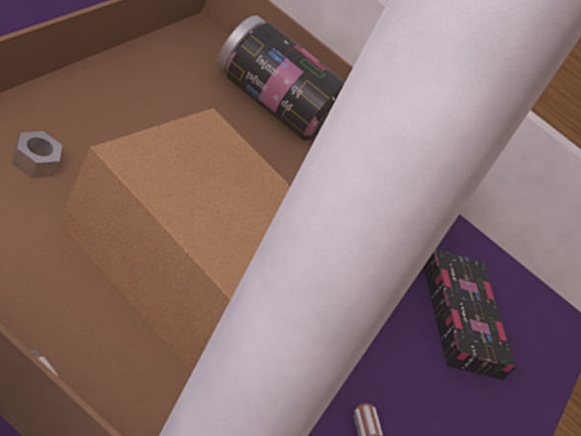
* **the screwdriver at x=368, y=427 → the jar at x=280, y=75 length:** 416 millimetres
* **nearer of the jar at x=280, y=75 and the nut at x=33, y=161:** The nut
* **the spot at x=150, y=51 z-depth:** 1031 millimetres
* **the spot at x=49, y=320 depth (from camera):** 714 millimetres
* **distance camera to the screwdriver at x=368, y=427:** 772 millimetres
* **measured depth of the box at x=175, y=221:** 718 millimetres
* **lens-to-spot at x=34, y=71 distance:** 895 millimetres
